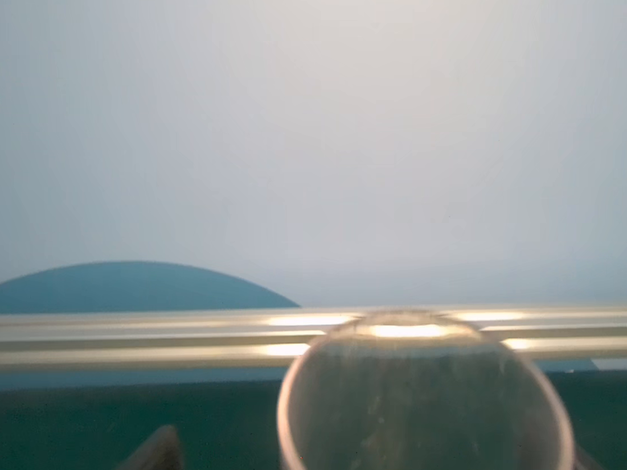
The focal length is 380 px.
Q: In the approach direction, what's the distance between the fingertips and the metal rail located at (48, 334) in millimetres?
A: roughly 168 millimetres
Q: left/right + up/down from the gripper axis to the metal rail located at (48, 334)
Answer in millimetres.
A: 229 millimetres left / 117 millimetres down
